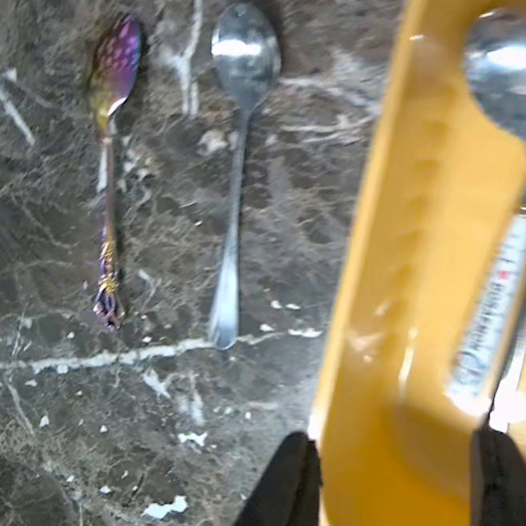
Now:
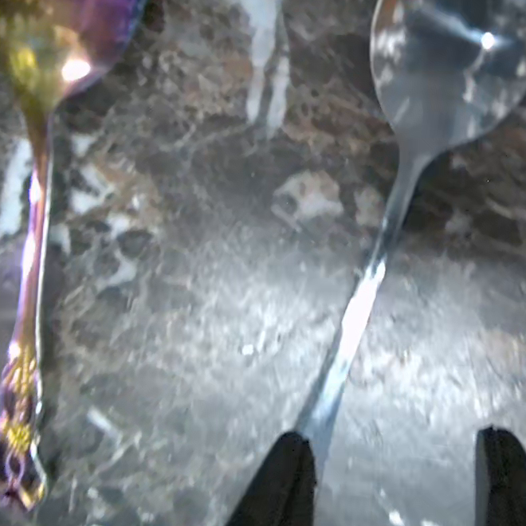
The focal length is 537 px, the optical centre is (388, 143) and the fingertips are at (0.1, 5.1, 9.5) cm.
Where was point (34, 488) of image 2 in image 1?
[119, 319]
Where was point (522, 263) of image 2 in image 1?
[302, 152]
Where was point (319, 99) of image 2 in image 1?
[209, 97]
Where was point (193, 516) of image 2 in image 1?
[187, 321]
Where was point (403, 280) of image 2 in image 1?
[255, 173]
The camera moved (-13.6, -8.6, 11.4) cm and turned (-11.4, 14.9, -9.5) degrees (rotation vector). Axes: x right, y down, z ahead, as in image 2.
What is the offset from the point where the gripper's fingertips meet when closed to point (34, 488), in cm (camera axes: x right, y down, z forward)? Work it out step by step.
Match in image 1: (119, 319)
Lens distortion: small
Without the rotation = (119, 319) rotated by (11.4, -14.9, 9.5) degrees = (-92, 163)
Shift in y = 163 - 488 = -325 px
Pixels from centre = 163 - 143 = 20 px
Depth = (focal length * move down - pixels from centre * move ahead) / shift = (537 * (-8.6) - 20 * 11.4) / (-325) = (-4618.2 - 228) / (-325) = -4846.2 / (-325) = 14.9 cm
Right of the camera ~ -9.8 cm
Down from the camera ~ 8.9 cm
From the fingertips = (right, down, depth) - fingertips = (-9.8, 8.9, 14.9) - (0.1, 5.1, 9.5) = (-9.9, 3.8, 5.4) cm
Between the fingers? no
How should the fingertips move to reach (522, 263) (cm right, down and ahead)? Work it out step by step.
Match in image 1: (302, 152)
Lens distortion: small
Without the rotation = (302, 152) rotated by (11.4, -14.9, 9.5) degrees = (155, 12)
Shift in x = 155 - 522 = -367 px
Pixels from centre = 155 - 388 = -233 px
Depth = (focal length * move right - pixels from centre * move ahead) / shift = (537 * (-13.6) - (-233) * 11.4) / (-367) = (-7303.2 - (-2656.2)) / (-367) = -4647 / (-367) = 12.7 cm
Right of the camera ~ 3.1 cm
Down from the camera ~ 2.6 cm
From the fingertips = (right, down, depth) - fingertips = (3.1, 2.6, 12.7) - (0.1, 5.1, 9.5) = (3.0, -2.5, 3.2) cm
Between the fingers? no
